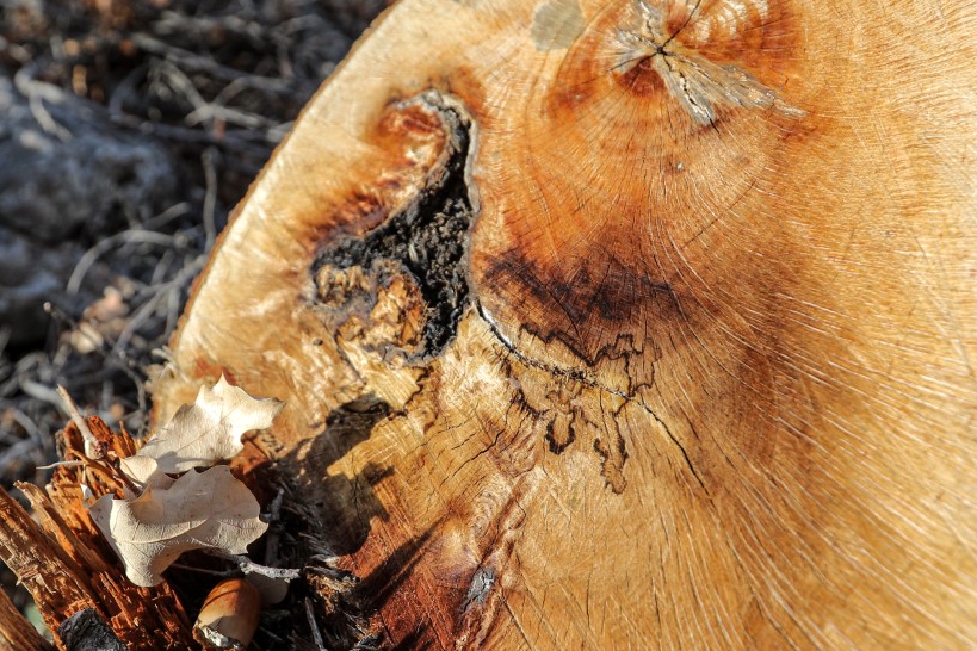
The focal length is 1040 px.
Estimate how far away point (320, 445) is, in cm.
34.9
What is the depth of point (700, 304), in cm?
29.9
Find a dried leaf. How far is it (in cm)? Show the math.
Position in the image: (180, 521)
Edges: (105, 538), (258, 503)
Apparent span = √((258 - 105)² + (538 - 503)²) = 157 px
Real span ≈ 4.9 cm
Depth = focal length × real span / apparent span = 1040 × 4.9 / 157 = 32.5 cm
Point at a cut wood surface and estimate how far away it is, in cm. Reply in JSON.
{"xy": [762, 330], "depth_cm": 29.1}
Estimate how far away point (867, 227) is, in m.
0.285
